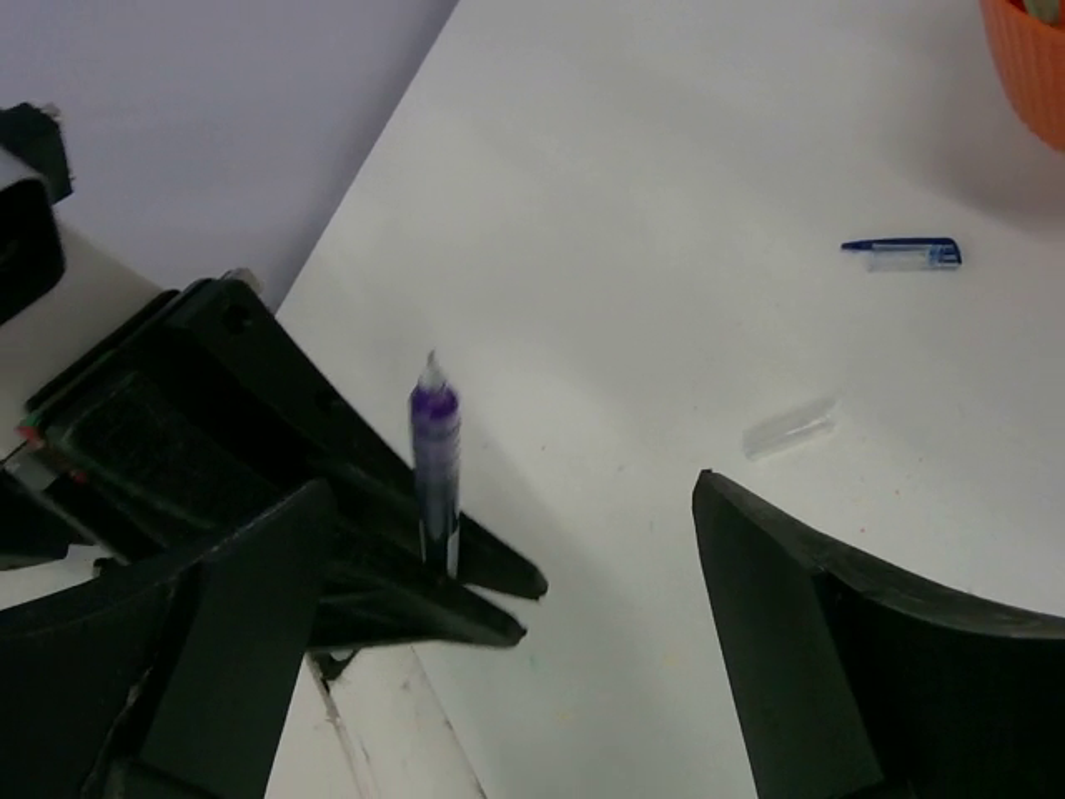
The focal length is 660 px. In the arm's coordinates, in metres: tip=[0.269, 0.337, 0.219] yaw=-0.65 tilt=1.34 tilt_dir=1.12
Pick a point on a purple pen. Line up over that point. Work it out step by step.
Purple pen: at (435, 400)
Where the gripper would land: (512, 489)
Error right in the picture: about 0.012 m (measured in the arm's xy plane; from this camera angle, the point appears left of the landing spot)
Error up in the picture: about 0.008 m
Picture right, in the arm's axes = (cos(yaw), sin(yaw)) = (cos(-0.65), sin(-0.65)) = (0.796, -0.605)
Picture up, in the arm's axes = (-sin(yaw), cos(yaw)) = (0.605, 0.796)
Move = error right * picture right + error up * picture up = 0.012 * (0.796, -0.605) + 0.008 * (0.605, 0.796) = (0.014, -0.001) m
New position = tip + move = (0.269, 0.337) + (0.014, -0.001) = (0.283, 0.336) m
Length of the move = sqrt(0.014^2 + (-0.001)^2) = 0.014 m
Lined up before the move (within 0.02 m)? 0.014 < 0.02, so yes
